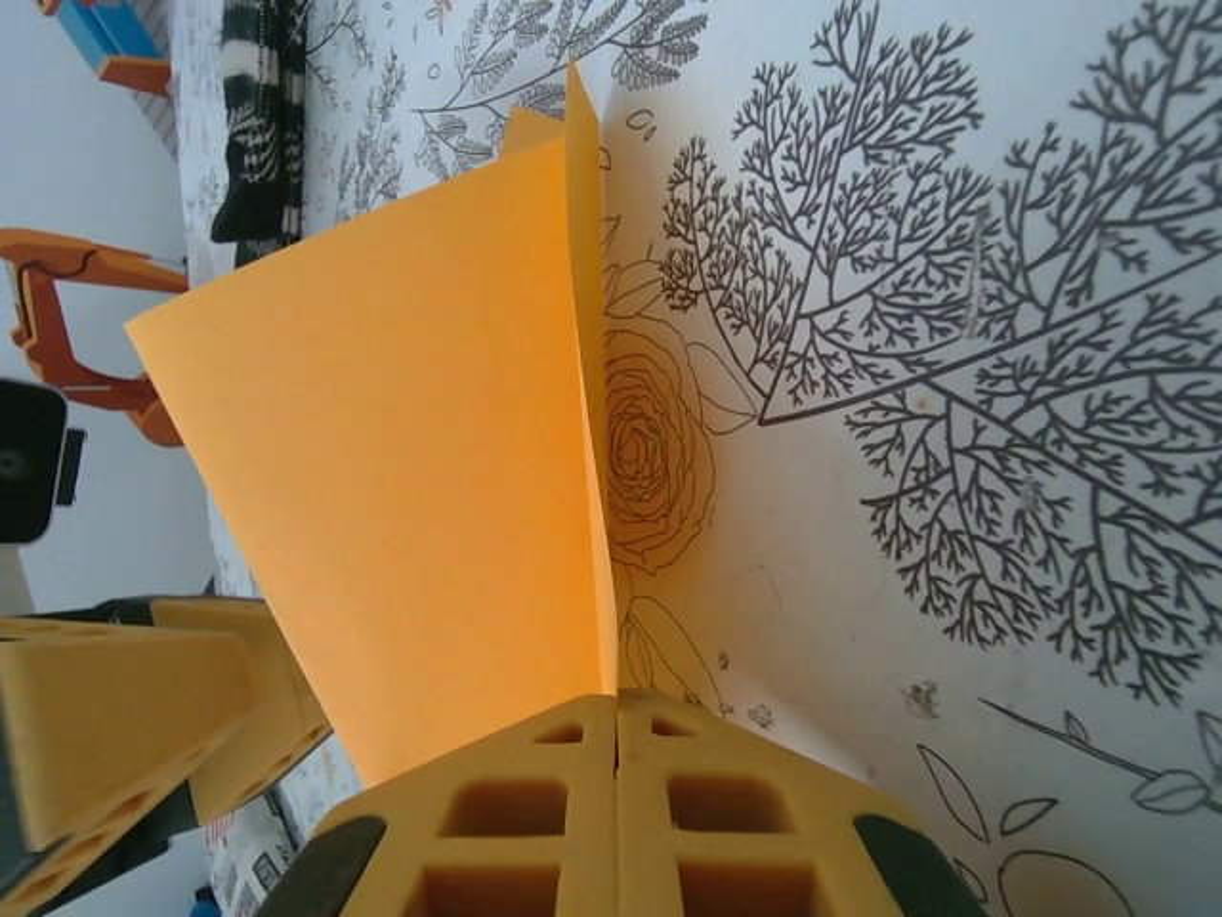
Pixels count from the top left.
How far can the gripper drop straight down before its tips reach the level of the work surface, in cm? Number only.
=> 2
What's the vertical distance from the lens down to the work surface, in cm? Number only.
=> 7
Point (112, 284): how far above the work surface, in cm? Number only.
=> 4
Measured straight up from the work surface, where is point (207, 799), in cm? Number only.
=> 5
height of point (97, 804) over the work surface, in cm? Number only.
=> 7
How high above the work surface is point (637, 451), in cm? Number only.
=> 0
